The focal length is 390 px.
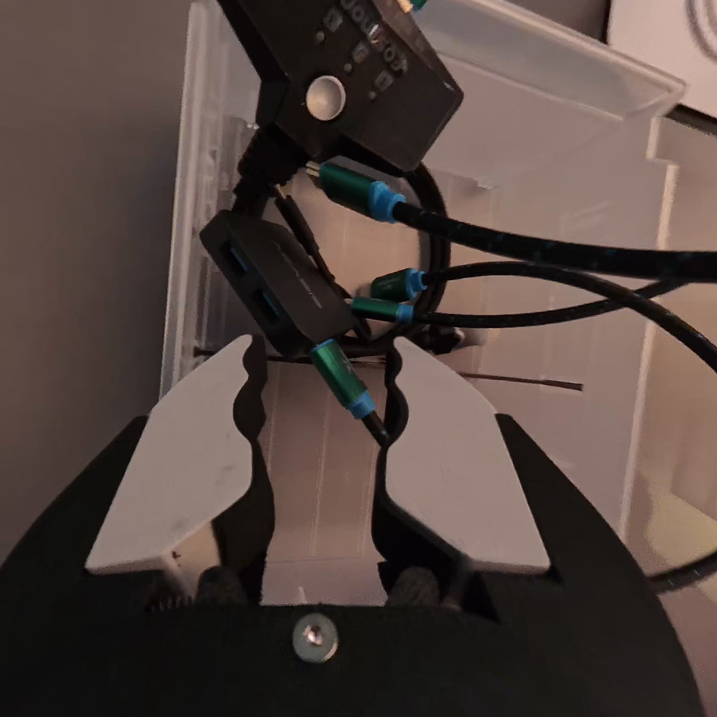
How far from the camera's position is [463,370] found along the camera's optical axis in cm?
27.9

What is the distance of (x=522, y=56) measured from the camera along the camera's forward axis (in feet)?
0.56

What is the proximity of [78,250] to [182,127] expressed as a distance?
0.394ft

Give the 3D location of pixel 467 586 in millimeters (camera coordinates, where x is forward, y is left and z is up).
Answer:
(64, -17, -37)

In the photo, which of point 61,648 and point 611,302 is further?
point 611,302

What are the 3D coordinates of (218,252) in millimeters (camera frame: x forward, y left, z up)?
(134, 50, 37)

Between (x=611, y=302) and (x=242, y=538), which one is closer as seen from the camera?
(x=242, y=538)

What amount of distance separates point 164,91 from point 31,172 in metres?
0.08

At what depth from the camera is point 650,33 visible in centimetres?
32.0

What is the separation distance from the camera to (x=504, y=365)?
266 millimetres

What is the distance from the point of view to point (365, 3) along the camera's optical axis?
0.13m

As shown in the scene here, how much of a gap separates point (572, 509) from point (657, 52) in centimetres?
40.6

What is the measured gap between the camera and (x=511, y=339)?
0.865 ft

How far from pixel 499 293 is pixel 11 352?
0.955 ft

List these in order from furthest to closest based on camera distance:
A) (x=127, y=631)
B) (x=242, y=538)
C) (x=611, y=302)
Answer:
(x=611, y=302) → (x=242, y=538) → (x=127, y=631)

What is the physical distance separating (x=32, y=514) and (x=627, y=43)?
50.2cm

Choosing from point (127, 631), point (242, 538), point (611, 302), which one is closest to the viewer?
point (127, 631)

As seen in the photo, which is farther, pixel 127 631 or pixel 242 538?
pixel 242 538

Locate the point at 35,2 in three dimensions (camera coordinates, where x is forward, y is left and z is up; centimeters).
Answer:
(18.2, 16.0, 17.5)

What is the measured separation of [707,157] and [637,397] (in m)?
0.29

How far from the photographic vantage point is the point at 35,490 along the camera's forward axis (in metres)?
0.19

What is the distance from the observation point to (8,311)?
18.3 centimetres

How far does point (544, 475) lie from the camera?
0.08m
